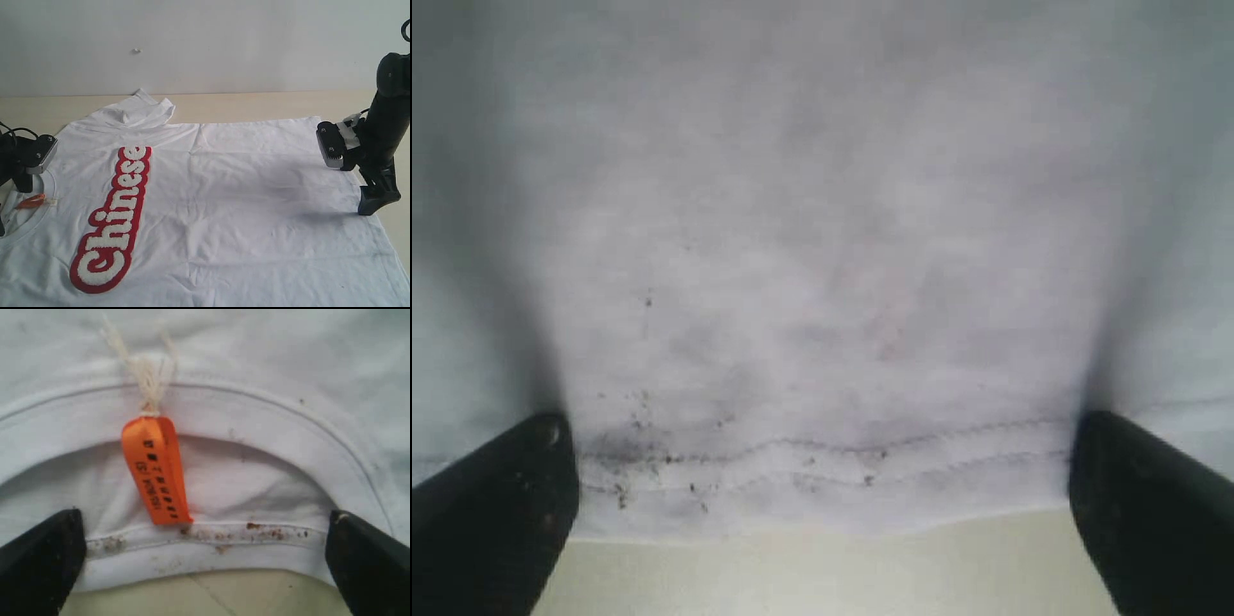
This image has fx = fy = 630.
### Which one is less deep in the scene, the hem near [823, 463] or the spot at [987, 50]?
spot at [987, 50]

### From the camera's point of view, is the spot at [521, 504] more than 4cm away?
yes

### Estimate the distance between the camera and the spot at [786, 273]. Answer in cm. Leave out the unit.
10.9

